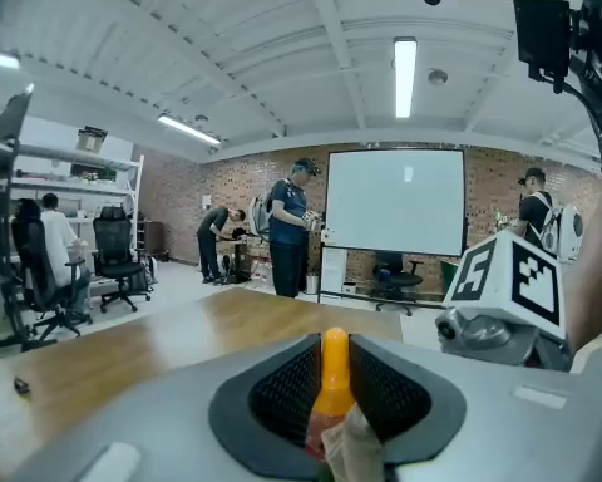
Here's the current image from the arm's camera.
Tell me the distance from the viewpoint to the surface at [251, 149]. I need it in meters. 3.910 m.
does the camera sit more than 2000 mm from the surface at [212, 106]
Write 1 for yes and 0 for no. 1
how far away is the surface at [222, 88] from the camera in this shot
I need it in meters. 2.145 m.
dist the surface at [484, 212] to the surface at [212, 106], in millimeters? 4853 mm.
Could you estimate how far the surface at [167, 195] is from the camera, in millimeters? 4992 mm.
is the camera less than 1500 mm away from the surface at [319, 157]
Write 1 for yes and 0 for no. 0
